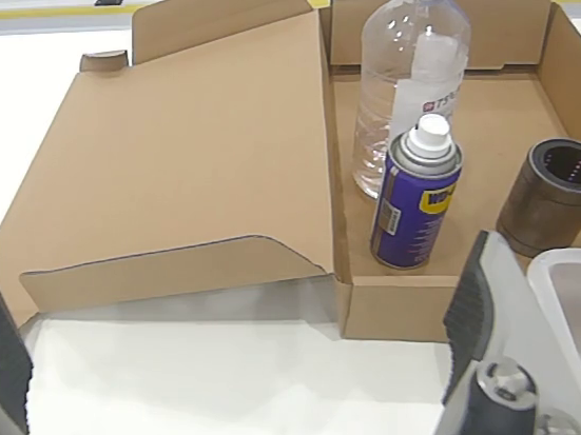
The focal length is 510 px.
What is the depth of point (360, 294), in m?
0.29
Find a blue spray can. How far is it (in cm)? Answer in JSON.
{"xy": [423, 163], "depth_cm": 28.8}
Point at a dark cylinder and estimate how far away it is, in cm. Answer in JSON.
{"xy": [563, 179], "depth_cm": 33.2}
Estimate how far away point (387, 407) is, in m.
0.30
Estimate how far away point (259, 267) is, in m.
0.28
